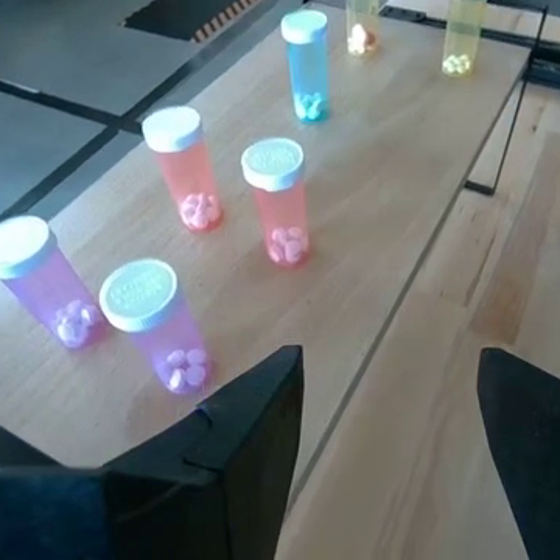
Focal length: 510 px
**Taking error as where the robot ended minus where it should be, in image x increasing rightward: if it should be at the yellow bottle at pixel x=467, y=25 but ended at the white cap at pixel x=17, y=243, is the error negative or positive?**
negative

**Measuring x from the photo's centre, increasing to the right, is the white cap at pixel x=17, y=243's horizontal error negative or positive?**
negative

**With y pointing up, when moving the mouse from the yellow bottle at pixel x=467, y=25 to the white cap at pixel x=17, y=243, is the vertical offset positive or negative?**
negative

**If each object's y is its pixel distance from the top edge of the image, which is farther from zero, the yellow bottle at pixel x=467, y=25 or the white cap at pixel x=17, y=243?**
the white cap

